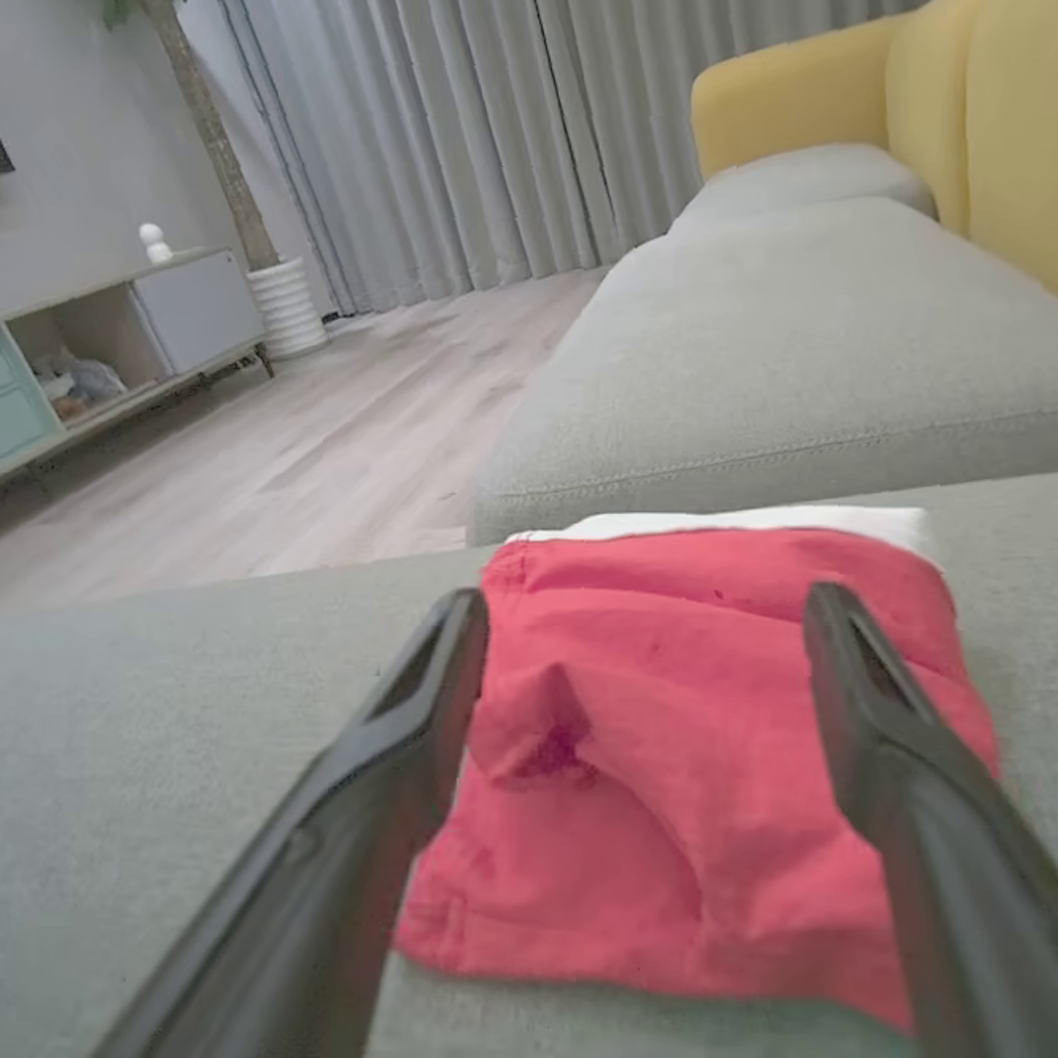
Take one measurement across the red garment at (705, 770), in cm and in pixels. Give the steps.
Actual size ≈ 13.3 cm
Opposite edges: (677, 993), (737, 529)
Size in the image = √((737 − 677)² + (993 − 529)²) = 468 px
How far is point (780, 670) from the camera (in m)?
0.21
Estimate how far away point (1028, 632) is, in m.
0.27
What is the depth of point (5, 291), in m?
2.35
